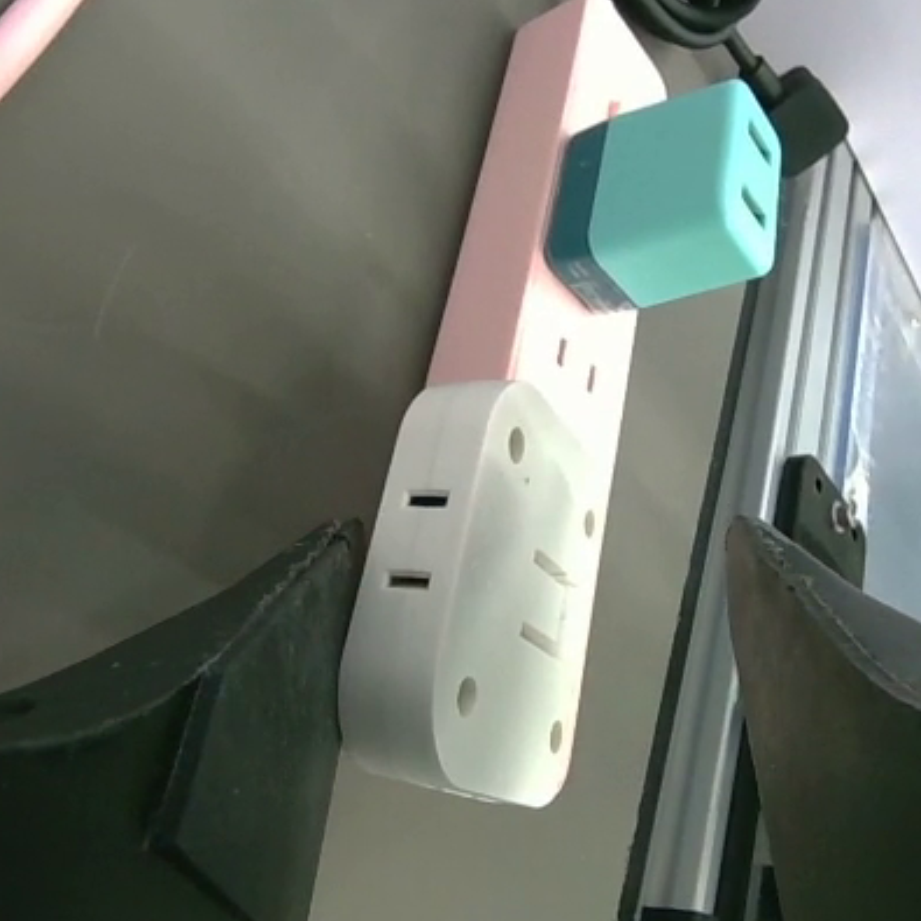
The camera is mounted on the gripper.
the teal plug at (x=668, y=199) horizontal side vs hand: Right
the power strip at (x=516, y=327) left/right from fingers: Left 0.6 cm
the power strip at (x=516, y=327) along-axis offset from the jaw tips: 6.0 cm
